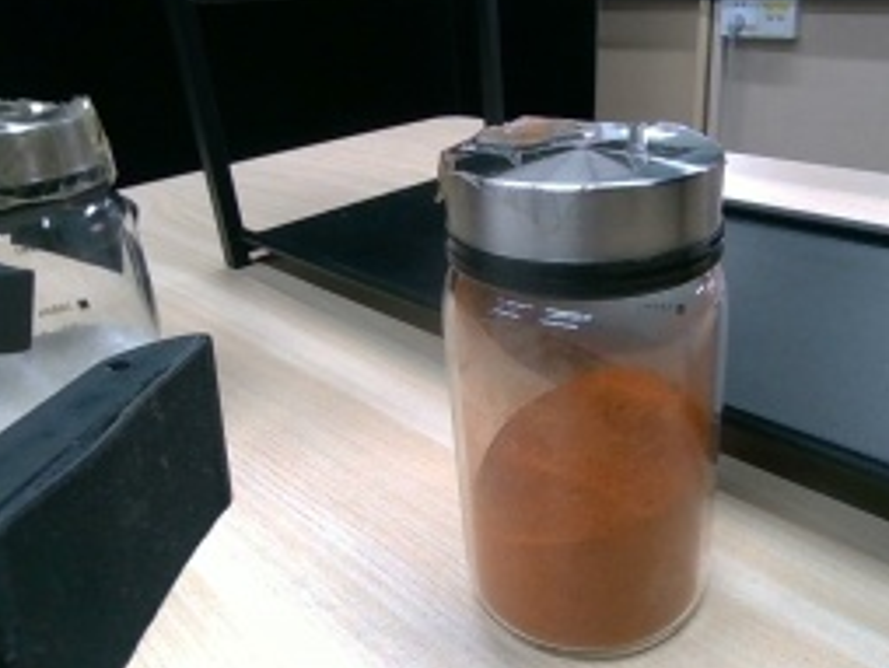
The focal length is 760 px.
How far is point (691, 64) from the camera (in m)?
1.828
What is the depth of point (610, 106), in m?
2.021
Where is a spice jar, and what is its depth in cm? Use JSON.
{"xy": [582, 299], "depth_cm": 16.0}
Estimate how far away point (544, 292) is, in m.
0.161
